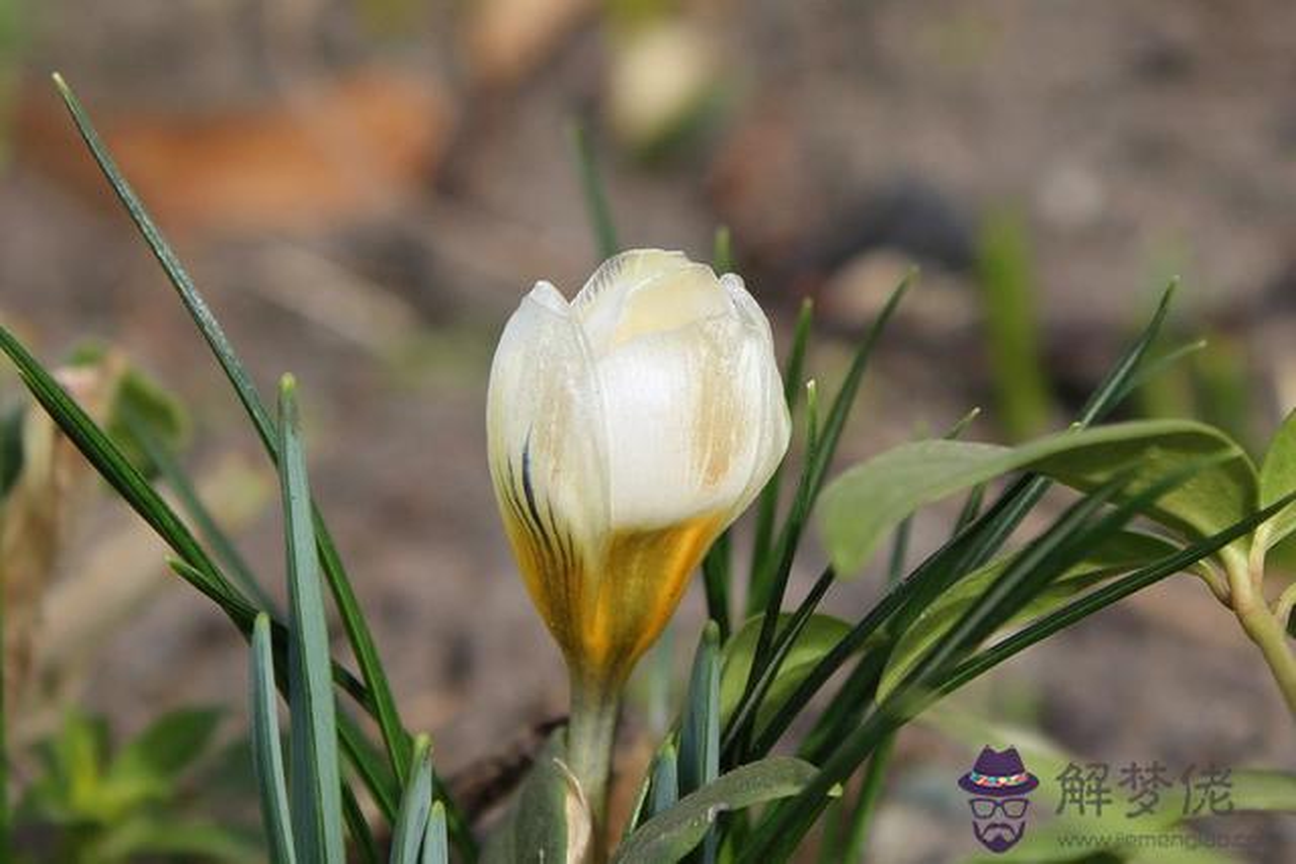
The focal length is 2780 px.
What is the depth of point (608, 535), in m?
0.252
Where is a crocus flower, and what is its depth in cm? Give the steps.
Position in the image: (628, 460)
Opposite edges: (596, 820), (665, 253)
Span in the image = sqrt((665 - 596)^2 + (820 - 253)^2) = 571 px
Real span: about 5.1 cm
Depth = focal length * real span / span in the image = 2780 * 5.1 / 571 = 24.8 cm
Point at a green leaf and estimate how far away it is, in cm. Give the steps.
Position in the image: (266, 438)
Opposite edges: (59, 79), (466, 850)
Span in the image = sqrt((466 - 59)^2 + (850 - 79)^2) = 872 px
Real span: about 8.3 cm
Depth = focal length * real span / span in the image = 2780 * 8.3 / 872 = 26.5 cm
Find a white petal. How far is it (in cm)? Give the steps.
Position in the image: (547, 421)
Opposite edges: (535, 288), (561, 531)
Span in the image = sqrt((561 - 535)^2 + (531 - 288)^2) = 244 px
Real span: about 2.2 cm
Depth = focal length * real span / span in the image = 2780 * 2.2 / 244 = 25.1 cm
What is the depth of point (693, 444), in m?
0.247
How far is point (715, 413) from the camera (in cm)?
24.8
